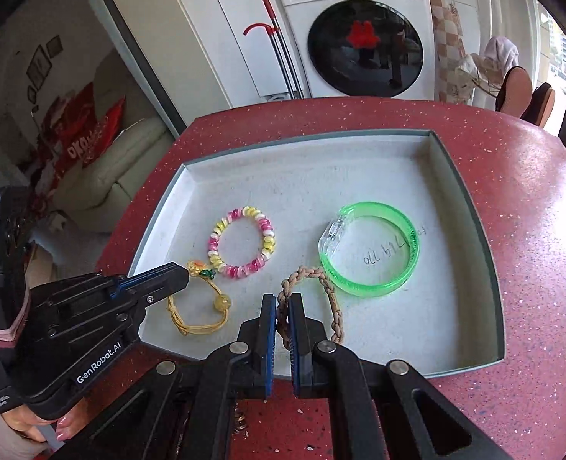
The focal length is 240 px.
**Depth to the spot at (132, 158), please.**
81.3 cm

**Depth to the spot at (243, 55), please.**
87.7 cm

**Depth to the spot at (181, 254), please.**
22.5 cm

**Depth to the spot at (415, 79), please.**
76.0 cm

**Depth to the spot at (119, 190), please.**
79.5 cm

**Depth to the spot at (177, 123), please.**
93.8 cm

